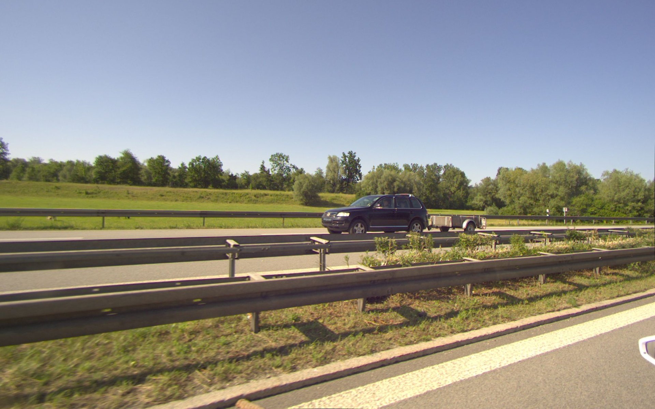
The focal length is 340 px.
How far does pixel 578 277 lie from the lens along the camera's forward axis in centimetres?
640

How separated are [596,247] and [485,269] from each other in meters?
3.17

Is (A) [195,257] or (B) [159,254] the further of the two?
(A) [195,257]

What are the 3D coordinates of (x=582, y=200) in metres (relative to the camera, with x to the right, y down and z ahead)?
(59.97, -1.54, 79.67)

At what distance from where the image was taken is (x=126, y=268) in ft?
19.0

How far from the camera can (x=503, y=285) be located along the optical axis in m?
5.67

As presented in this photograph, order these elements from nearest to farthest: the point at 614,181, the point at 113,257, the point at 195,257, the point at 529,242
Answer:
the point at 113,257 < the point at 195,257 < the point at 529,242 < the point at 614,181

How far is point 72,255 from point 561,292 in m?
6.71

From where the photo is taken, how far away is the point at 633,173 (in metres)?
75.5

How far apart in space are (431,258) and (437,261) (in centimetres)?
10

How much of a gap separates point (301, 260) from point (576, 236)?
6621 millimetres

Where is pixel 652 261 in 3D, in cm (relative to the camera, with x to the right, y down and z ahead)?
(814, 131, 847)

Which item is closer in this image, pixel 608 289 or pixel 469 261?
pixel 469 261

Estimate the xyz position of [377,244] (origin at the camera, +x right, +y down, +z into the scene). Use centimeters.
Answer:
(75, 58, 531)

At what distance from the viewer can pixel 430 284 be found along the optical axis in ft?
13.9

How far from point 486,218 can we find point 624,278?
9.97 meters

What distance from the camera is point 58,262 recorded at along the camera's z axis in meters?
3.78

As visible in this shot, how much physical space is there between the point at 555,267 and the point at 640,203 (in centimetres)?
9317

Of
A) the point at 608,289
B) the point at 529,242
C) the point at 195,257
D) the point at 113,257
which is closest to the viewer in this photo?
the point at 113,257

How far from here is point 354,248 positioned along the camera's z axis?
5806mm

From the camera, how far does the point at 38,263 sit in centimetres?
366

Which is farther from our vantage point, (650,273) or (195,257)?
(650,273)

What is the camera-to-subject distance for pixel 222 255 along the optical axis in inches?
170
